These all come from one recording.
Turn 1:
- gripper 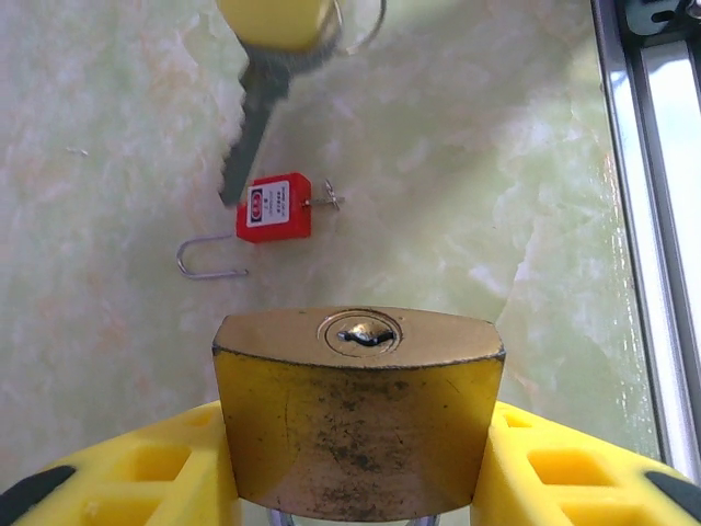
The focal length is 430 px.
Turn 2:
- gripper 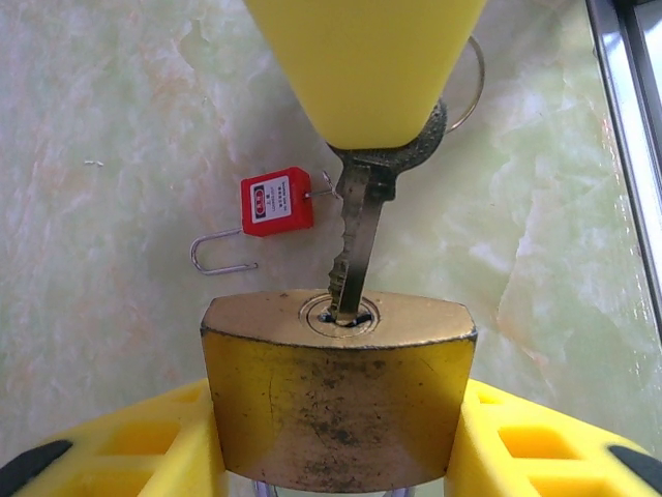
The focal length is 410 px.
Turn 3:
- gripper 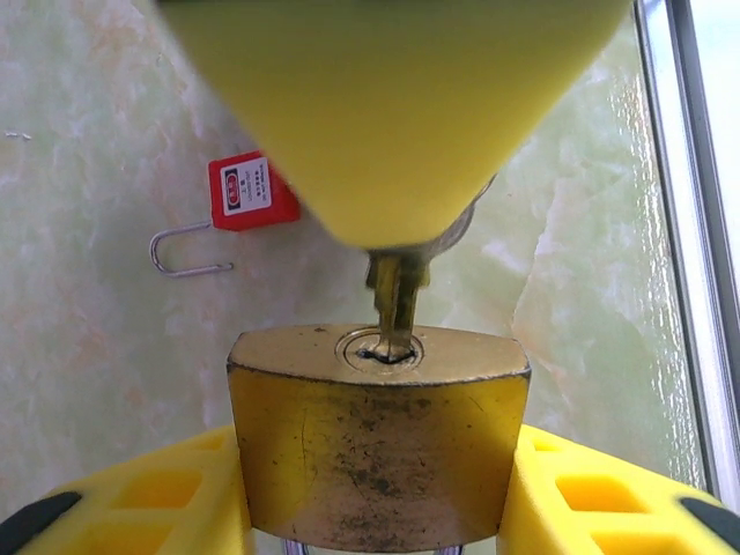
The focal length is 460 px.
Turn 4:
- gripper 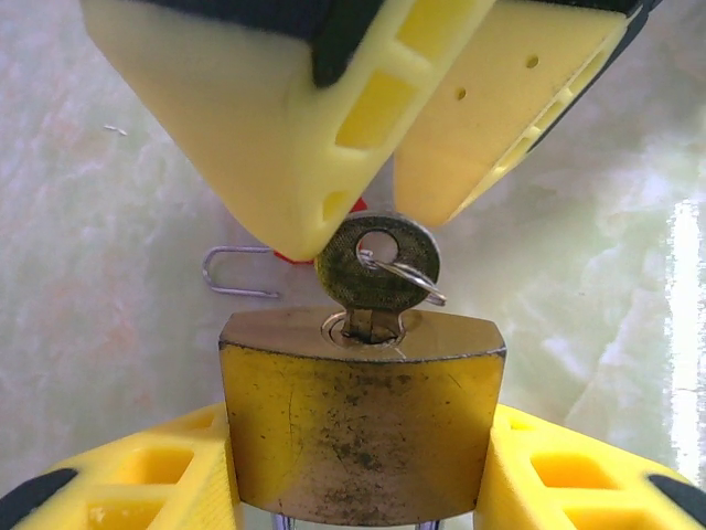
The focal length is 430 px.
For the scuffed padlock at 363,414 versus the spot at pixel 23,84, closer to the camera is the scuffed padlock at 363,414.
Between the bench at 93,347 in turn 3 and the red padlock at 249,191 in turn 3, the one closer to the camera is the red padlock.
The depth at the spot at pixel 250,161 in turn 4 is 48 millimetres.
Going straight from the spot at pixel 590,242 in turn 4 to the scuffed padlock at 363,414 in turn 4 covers 188 millimetres.
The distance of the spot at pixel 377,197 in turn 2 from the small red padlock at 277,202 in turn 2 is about 209 millimetres.
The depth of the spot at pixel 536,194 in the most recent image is 224 millimetres.
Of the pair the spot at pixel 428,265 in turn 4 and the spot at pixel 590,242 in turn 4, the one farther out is the spot at pixel 590,242 in turn 4.
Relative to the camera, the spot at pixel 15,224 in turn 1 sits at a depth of 376 millimetres.
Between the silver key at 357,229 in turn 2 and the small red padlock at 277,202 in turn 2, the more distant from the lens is the small red padlock.
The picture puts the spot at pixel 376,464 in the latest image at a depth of 68 millimetres.
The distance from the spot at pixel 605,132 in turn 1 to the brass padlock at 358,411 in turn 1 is 244 millimetres.
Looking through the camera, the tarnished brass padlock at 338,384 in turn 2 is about 66 millimetres away.
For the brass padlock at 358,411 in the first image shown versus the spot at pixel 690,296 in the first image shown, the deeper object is the spot at pixel 690,296 in the first image shown.
